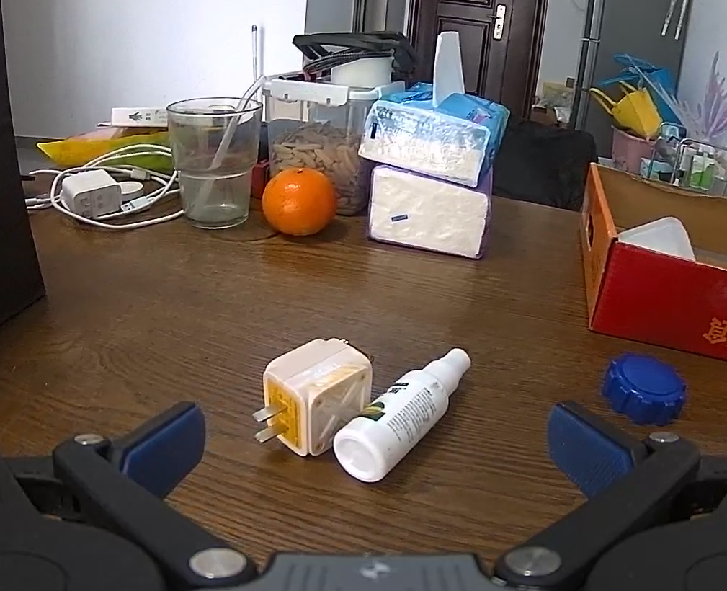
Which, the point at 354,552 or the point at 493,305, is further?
the point at 493,305

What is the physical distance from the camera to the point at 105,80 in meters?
2.927

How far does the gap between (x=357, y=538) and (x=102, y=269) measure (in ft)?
0.983

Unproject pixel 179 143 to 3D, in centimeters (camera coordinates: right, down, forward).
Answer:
(-15.8, -12.8, 42.8)

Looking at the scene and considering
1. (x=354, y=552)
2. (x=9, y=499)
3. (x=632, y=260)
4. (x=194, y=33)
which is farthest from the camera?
(x=194, y=33)

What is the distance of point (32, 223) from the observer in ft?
1.505

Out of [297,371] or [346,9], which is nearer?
[297,371]

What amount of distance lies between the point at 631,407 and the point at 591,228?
201 millimetres

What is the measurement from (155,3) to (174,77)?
0.464 metres

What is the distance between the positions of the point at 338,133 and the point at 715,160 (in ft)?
6.005

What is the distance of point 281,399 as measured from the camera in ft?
0.786

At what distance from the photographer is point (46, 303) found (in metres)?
0.343

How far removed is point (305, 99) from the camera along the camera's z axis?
0.463m

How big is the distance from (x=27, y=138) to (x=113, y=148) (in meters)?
3.708

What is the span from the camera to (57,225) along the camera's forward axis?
0.460 meters

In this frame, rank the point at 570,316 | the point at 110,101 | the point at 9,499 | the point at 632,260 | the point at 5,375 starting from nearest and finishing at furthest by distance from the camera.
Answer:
the point at 9,499 → the point at 5,375 → the point at 632,260 → the point at 570,316 → the point at 110,101

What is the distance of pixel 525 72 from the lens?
13.969ft

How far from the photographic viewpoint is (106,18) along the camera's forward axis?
2.723 m

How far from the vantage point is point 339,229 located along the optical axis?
0.487 metres

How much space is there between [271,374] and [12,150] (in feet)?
0.780

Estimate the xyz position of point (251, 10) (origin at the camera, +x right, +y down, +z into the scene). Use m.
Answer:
(-0.592, -1.478, 2.491)

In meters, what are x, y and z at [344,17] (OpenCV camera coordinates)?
(-0.124, -1.713, 3.023)

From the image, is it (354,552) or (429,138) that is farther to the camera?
(429,138)
